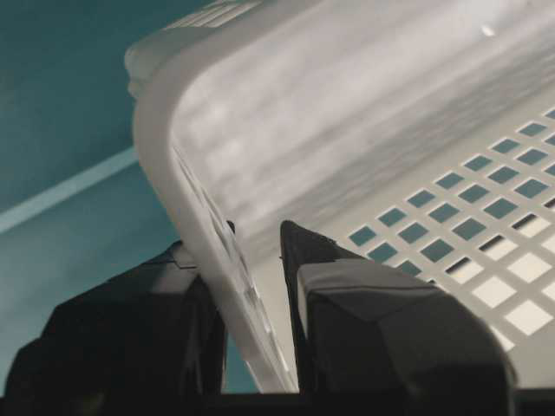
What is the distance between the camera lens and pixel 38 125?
409mm

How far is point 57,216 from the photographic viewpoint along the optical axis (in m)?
0.44

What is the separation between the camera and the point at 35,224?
0.43 meters

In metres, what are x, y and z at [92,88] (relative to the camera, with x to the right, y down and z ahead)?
(-0.132, -0.087, 0.416)

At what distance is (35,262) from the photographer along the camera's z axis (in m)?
0.44

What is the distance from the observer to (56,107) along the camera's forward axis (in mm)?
410

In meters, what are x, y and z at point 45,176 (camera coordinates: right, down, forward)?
(-0.170, -0.022, 0.423)

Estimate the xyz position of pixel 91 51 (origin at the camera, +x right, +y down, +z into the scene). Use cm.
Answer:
(-13.0, -11.3, 40.7)

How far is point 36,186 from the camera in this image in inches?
16.63

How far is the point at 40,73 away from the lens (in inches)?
15.65

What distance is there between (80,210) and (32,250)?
1.90 inches

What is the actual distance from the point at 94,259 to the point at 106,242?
0.02 m

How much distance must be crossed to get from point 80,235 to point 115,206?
0.120ft

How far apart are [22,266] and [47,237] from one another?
30 millimetres

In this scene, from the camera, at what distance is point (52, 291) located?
17.82 inches

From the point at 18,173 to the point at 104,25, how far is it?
12.8 centimetres

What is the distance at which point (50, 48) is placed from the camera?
395 mm

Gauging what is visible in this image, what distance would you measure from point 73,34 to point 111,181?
0.380 feet
